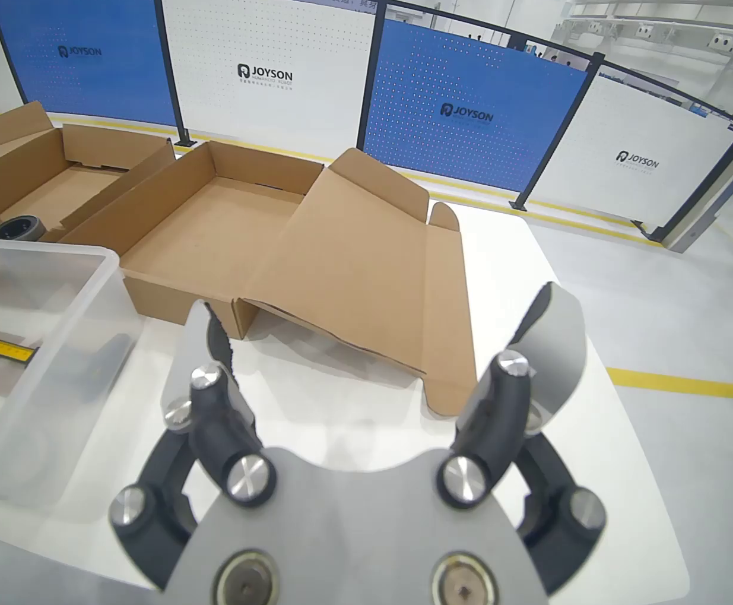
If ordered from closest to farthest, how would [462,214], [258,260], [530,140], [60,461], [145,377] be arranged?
[60,461]
[145,377]
[258,260]
[462,214]
[530,140]

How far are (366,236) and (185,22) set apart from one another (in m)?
2.552

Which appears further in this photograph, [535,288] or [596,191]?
[596,191]

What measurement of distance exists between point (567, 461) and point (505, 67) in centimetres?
239.2

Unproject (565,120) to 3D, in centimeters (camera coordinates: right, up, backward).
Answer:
(145.7, 131.9, -194.6)

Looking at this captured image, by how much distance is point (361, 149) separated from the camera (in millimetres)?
2273

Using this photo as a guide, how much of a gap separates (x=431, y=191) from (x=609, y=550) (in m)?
2.380

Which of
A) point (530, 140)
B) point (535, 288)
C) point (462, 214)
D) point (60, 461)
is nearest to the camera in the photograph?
point (60, 461)

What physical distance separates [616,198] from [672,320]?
118.9 cm

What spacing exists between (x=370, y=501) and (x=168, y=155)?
59.2cm

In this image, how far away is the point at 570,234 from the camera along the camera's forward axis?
218.1cm

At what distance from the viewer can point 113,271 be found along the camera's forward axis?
227 millimetres

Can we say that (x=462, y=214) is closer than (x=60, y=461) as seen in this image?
No

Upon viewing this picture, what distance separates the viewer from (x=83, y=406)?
8.25 inches

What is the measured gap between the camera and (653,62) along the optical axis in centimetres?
209.7

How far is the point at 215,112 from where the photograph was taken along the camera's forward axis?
6.987ft

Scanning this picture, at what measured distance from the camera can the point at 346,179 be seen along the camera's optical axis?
0.476 meters

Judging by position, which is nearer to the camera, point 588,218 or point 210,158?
point 210,158

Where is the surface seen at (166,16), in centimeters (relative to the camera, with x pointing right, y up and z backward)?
(-137.6, 195.8, -165.6)

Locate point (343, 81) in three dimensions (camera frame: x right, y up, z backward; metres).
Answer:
(-0.160, 1.590, -1.926)

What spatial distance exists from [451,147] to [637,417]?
2070 millimetres

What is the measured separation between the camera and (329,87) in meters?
1.960

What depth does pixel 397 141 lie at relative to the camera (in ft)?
7.255
